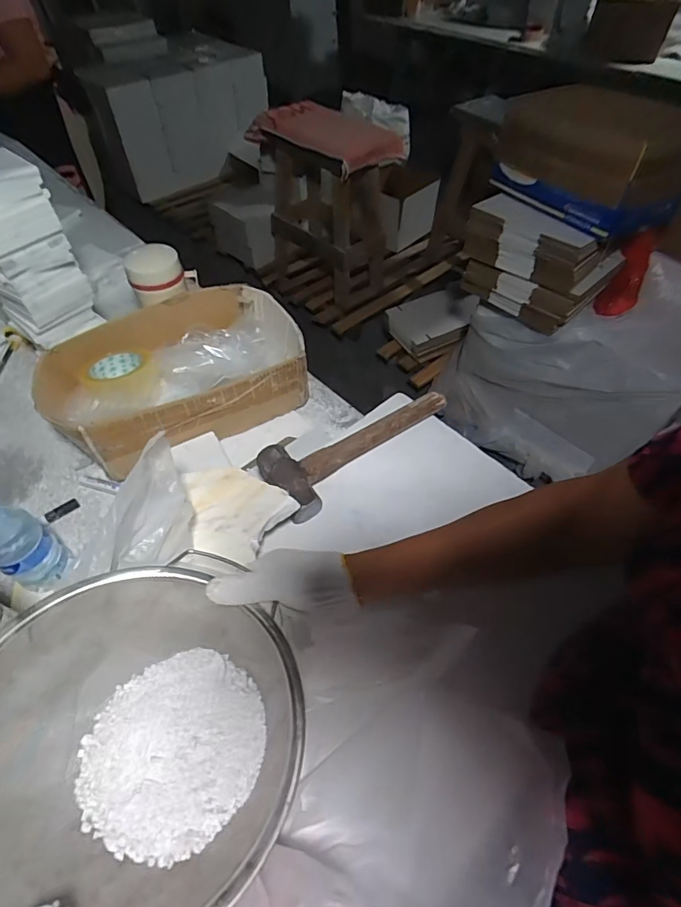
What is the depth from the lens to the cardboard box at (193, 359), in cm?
71.0
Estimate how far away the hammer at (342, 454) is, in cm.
61.7
